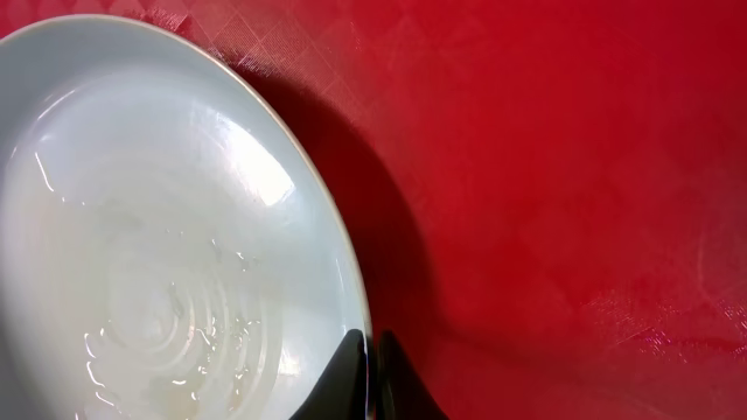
State the lateral offset of the white plate seen at (182, 289) with respect to the gripper tips. Answer in millimetres. No need to be exact.
left 61 mm
How far does the hand have to reach forward to get level with the white plate seen at (182, 289), in millimetres? No need to be exact.
29 mm
